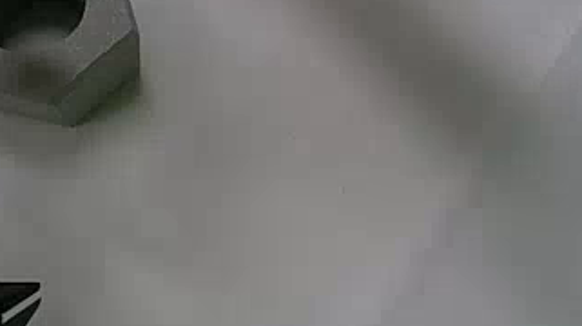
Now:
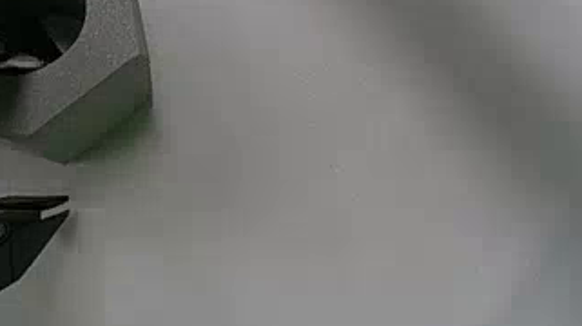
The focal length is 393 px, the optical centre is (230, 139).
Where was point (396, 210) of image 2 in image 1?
[350, 172]
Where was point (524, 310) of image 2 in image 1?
[453, 242]
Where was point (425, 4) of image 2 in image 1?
[366, 0]
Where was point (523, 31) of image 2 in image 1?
[446, 18]
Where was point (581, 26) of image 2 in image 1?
[492, 11]
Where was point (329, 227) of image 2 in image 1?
[297, 189]
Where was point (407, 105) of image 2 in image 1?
[355, 86]
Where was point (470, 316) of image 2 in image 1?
[411, 249]
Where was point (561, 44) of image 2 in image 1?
[477, 27]
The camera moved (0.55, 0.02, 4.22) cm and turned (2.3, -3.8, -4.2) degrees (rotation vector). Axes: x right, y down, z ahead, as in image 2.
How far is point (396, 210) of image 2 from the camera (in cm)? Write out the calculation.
Match in image 1: (350, 172)
Lens distortion: small
With the camera's turn undone = (350, 172) rotated by (-2.3, 3.8, 4.2) degrees = (376, 199)
Parallax in x = 376 - 396 = -20 px
Pixels from centre = 376 - 230 = 146 px
Depth = (focal length × move right - pixels from centre × move ahead) / parallax = (393 × 0.55 - 146 × 4.22) / (-20) = (216.15 - 616.12) / (-20) = -399.97 / (-20) = 20.0 cm
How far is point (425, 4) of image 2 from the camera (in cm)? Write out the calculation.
Match in image 1: (366, 0)
Lens distortion: small
With the camera's turn undone = (366, 0) rotated by (-2.3, 3.8, 4.2) degrees = (403, 25)
Parallax in x = 403 - 425 = -22 px
Pixels from centre = 403 - 230 = 173 px
Depth = (focal length × move right - pixels from centre × move ahead) / parallax = (393 × 0.55 - 173 × 4.22) / (-22) = (216.15 - 730.06) / (-22) = -513.91 / (-22) = 23.4 cm
